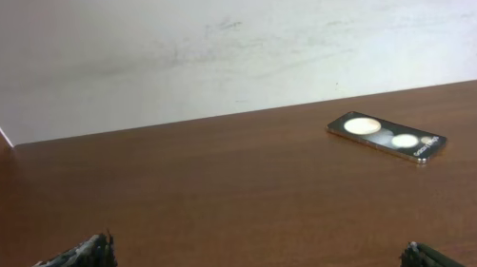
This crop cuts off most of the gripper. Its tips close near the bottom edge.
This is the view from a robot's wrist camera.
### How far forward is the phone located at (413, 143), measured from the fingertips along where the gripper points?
0.318 meters ahead.

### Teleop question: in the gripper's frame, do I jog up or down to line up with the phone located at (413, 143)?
It's down in the gripper's frame.

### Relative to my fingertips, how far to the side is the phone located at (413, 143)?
0.209 meters right, roughly.

